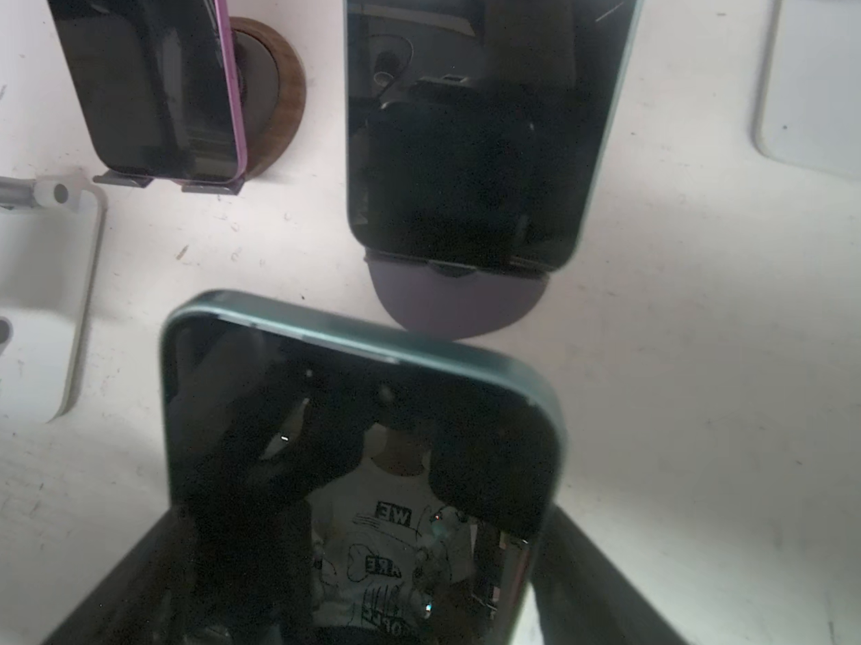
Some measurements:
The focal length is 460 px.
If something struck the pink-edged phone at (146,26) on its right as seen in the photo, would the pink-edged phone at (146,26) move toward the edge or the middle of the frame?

The edge.

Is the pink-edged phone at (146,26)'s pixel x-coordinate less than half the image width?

Yes.

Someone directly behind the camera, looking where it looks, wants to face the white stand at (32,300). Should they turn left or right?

Left.

